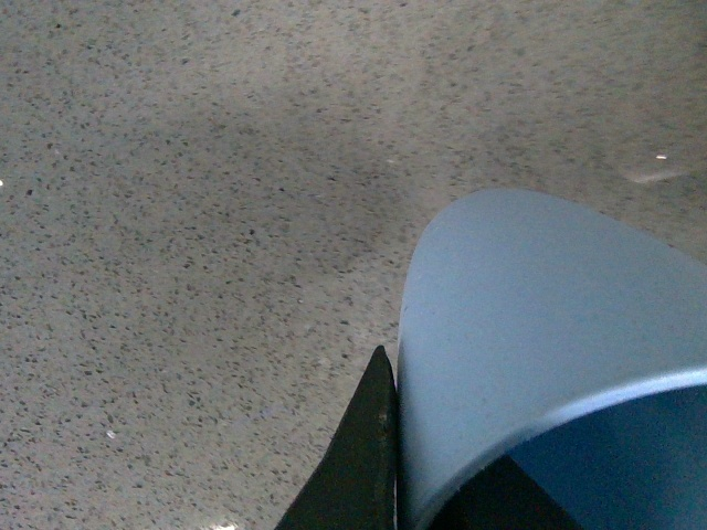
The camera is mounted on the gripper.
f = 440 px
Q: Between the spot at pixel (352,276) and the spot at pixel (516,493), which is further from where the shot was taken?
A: The spot at pixel (352,276).
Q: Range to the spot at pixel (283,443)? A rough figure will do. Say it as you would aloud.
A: Twenty-one centimetres.
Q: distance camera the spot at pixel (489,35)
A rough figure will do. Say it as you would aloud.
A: Twenty-two centimetres.
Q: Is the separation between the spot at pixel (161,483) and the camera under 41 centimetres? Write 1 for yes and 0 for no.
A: 1
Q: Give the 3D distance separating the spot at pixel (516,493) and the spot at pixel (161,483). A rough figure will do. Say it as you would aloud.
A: Twenty centimetres.
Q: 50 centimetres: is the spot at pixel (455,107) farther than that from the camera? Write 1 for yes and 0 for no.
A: 0
